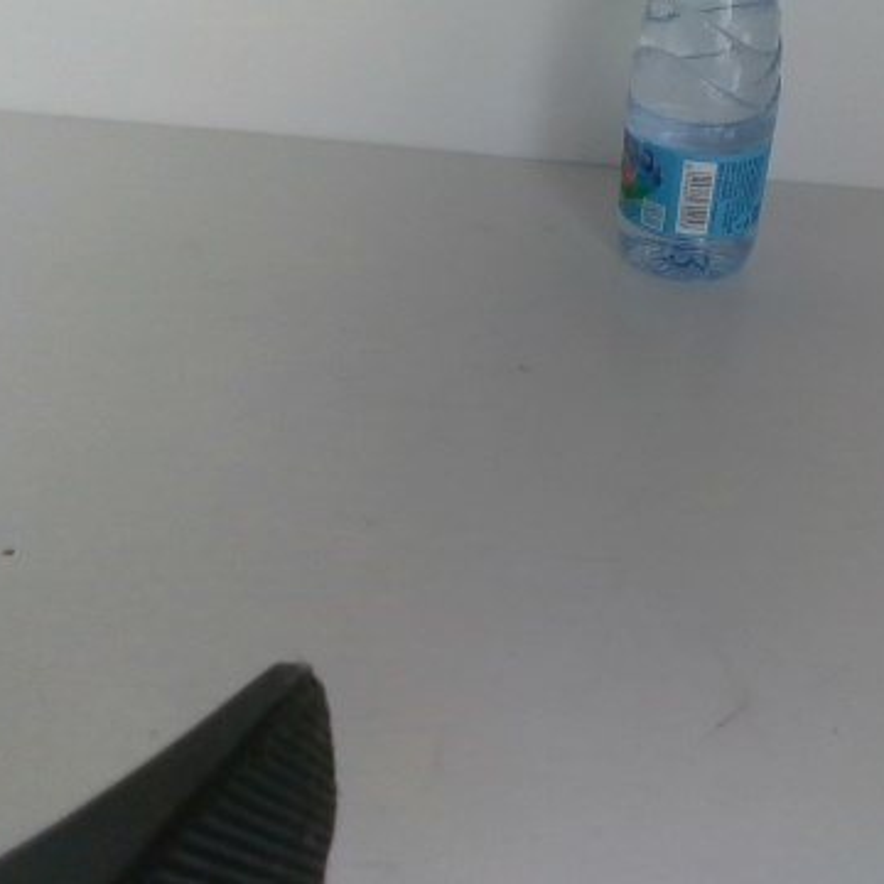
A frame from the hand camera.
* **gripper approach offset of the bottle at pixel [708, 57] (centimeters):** 39.1
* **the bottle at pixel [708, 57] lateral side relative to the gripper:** right
